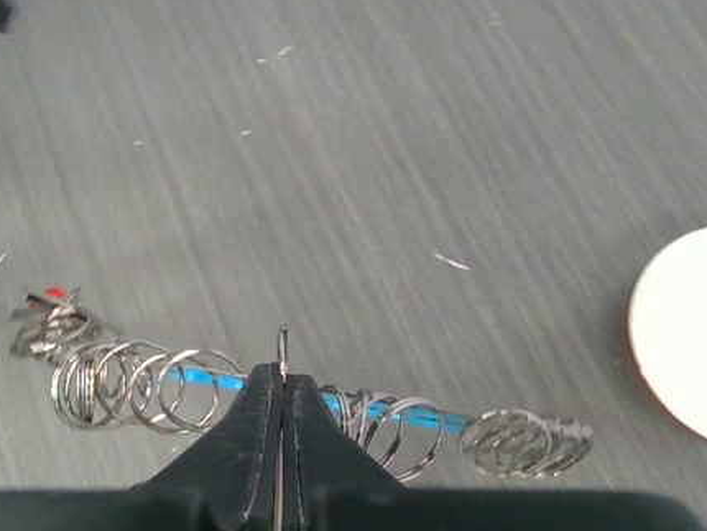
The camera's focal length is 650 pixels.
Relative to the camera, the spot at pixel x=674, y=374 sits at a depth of 34 centimetres.
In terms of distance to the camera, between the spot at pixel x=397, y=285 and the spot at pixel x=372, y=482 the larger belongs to the spot at pixel x=397, y=285.
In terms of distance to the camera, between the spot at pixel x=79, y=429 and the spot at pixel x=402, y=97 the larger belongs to the spot at pixel x=402, y=97.
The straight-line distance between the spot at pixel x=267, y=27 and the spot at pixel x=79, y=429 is 30 centimetres.
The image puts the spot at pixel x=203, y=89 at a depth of 44 centimetres.
